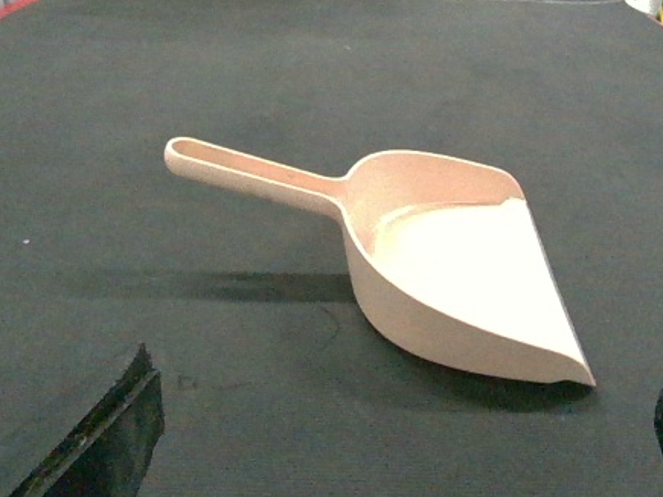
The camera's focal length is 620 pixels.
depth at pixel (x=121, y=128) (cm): 69.8
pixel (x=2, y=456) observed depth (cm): 7.7
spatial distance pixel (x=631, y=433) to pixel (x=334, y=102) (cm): 55.3
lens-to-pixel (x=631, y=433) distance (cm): 34.7
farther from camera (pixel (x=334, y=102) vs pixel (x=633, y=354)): pixel (x=334, y=102)
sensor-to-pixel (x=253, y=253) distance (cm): 49.2
